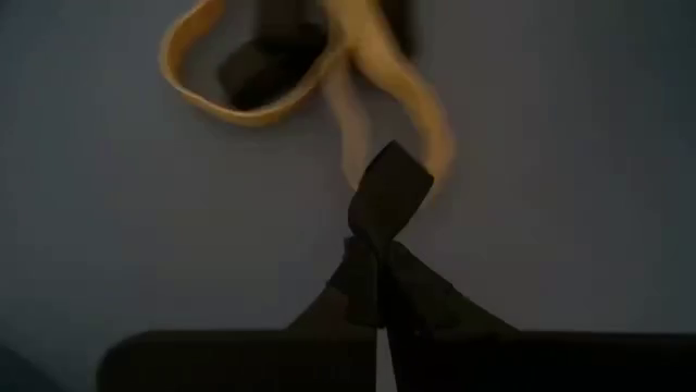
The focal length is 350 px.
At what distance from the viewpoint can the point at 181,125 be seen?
0.173 meters

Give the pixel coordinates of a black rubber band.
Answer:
(383, 196)

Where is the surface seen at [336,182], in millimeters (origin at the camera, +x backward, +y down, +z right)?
(-173, -8, -7)

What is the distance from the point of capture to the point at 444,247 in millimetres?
172

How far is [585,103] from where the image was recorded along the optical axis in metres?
0.182

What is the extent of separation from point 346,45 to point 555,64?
0.111m

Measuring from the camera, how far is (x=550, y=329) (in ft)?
0.575

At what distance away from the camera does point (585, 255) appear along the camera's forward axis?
17.5 cm

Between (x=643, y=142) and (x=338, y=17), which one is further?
(x=643, y=142)

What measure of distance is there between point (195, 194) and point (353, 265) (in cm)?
11.5

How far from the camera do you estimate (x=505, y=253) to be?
173 millimetres

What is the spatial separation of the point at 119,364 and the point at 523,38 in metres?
0.213

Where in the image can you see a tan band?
[257, 117]

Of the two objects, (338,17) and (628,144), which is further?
(628,144)

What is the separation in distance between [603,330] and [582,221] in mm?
54

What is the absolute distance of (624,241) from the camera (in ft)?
0.577

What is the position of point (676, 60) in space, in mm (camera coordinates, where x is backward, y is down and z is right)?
(-185, -74, 174)

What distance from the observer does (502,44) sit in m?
0.183
